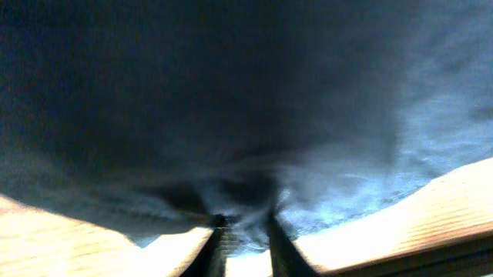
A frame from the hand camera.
Q: Vertical misalignment, gripper frame, to the garment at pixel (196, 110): how much and which way?
[1] down 46mm
[2] up 46mm
A: 2
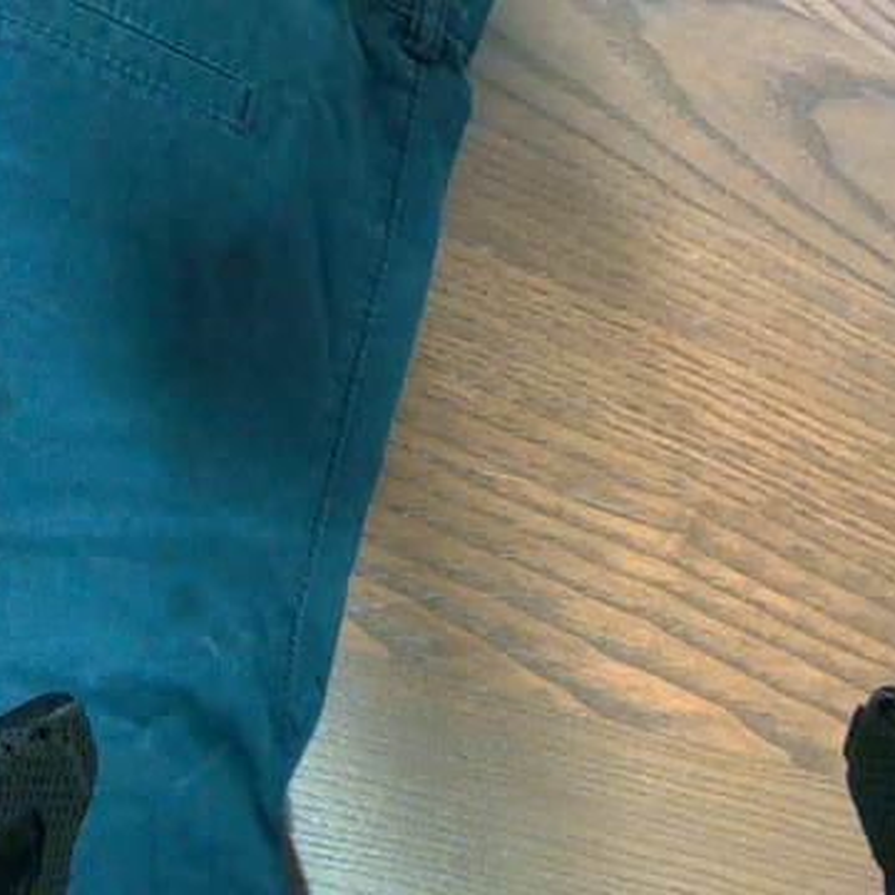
Q: Vertical misalignment, gripper frame, to the welt pocket: how much and which way?
[1] up 77mm
[2] down 77mm
A: 1
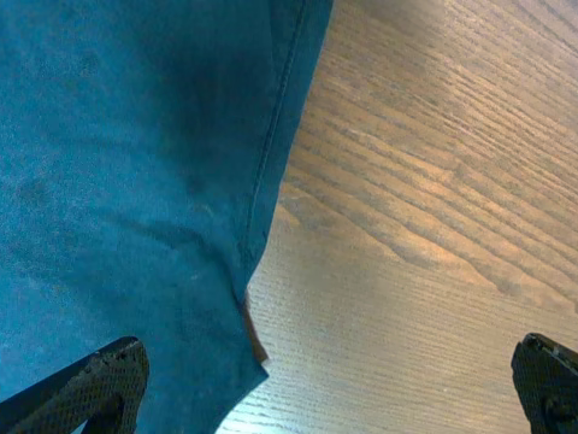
Q: Vertical misalignment, gripper frame, to the garment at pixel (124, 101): how much and which way?
[1] down 42mm
[2] up 42mm
A: 2
